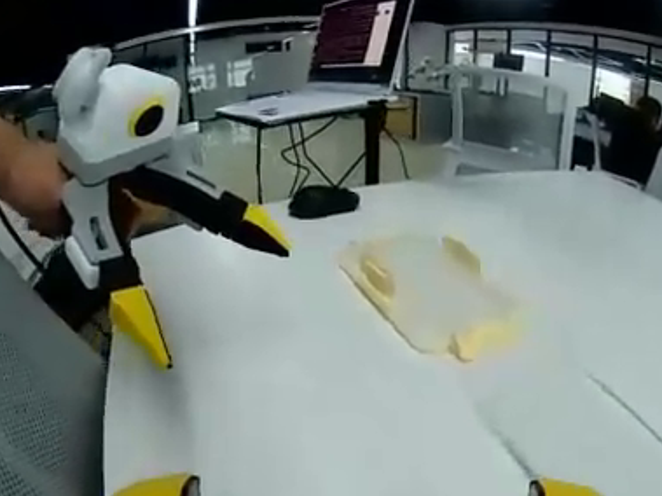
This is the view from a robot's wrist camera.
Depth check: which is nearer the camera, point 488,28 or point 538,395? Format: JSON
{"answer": "point 538,395"}
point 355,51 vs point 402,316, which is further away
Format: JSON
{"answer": "point 355,51"}
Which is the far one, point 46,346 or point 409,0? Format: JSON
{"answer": "point 409,0"}
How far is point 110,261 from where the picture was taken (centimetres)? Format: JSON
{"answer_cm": 18.6}
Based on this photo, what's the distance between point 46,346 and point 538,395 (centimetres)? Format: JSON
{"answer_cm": 36.7}
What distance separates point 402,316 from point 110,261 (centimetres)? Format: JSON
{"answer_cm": 22.7}
